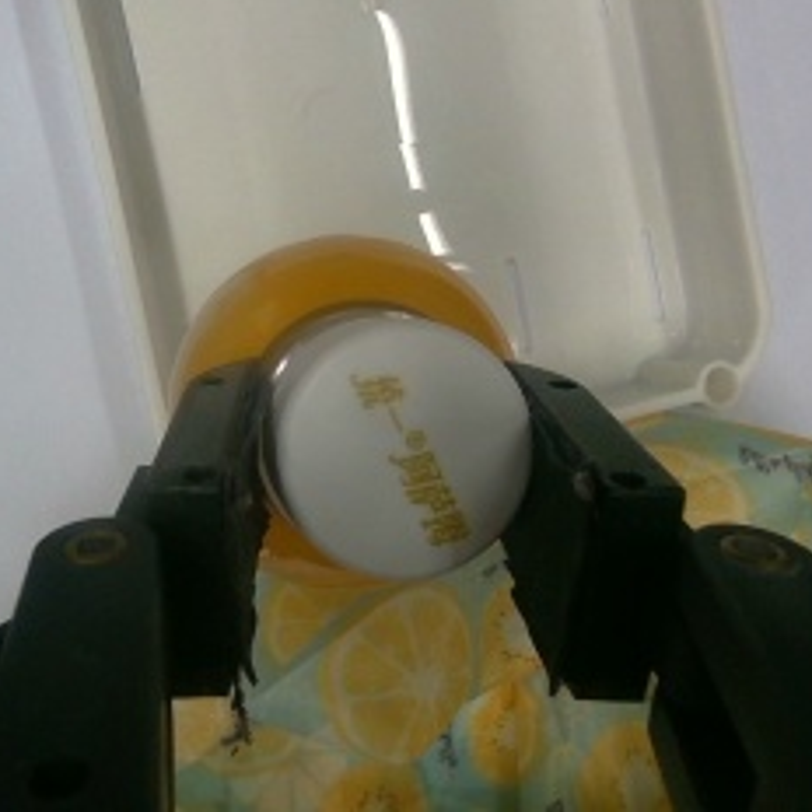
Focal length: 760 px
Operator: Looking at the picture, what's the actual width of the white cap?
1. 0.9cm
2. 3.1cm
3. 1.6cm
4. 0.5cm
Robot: 2. 3.1cm
